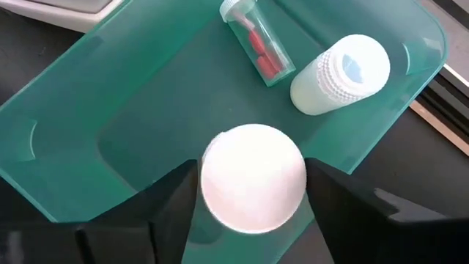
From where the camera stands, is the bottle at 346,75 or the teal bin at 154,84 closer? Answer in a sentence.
When the bottle at 346,75 and the teal bin at 154,84 are compared by distance to the camera, the closer is the bottle.
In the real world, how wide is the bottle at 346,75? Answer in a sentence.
The real-world width of the bottle at 346,75 is close to 3.0 centimetres.
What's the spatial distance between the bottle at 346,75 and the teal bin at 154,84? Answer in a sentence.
The segment joining the bottle at 346,75 and the teal bin at 154,84 has a length of 11.9 centimetres.
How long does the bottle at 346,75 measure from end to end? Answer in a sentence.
In real life, the bottle at 346,75 is about 6.2 centimetres long.
